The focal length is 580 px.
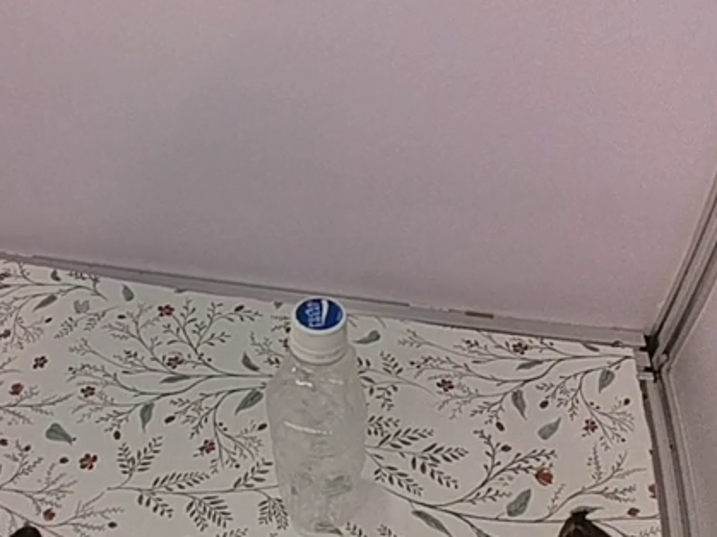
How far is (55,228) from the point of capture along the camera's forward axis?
0.640 meters

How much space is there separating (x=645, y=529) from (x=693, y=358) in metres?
0.206

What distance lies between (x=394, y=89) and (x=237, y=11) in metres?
0.150

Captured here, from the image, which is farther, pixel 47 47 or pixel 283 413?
pixel 47 47

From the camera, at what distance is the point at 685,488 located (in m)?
0.466

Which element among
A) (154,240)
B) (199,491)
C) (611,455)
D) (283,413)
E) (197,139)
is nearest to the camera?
(283,413)

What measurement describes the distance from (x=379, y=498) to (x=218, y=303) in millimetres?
277

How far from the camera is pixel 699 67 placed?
422 mm

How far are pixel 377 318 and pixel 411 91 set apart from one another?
0.235 m

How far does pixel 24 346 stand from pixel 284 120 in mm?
362

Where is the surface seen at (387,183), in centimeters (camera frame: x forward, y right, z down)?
(54.3, 2.8, -7.9)

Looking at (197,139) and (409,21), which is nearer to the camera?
(409,21)

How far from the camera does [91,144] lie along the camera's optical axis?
0.557 meters

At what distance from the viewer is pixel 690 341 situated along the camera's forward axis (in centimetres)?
55.5

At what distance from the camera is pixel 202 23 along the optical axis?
1.515 feet

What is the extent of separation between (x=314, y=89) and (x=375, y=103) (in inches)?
2.16

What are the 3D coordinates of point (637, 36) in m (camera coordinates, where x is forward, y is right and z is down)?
(0.417, 0.232, -0.186)

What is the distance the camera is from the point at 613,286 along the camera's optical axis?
57.9 cm

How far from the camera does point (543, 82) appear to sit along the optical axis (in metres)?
0.457

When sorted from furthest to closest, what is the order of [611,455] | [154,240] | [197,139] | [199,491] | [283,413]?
[154,240]
[197,139]
[611,455]
[199,491]
[283,413]

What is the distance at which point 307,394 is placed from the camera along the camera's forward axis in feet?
1.066

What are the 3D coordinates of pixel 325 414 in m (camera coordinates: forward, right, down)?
(0.327, -0.018, 0.084)

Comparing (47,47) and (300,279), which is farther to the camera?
(300,279)
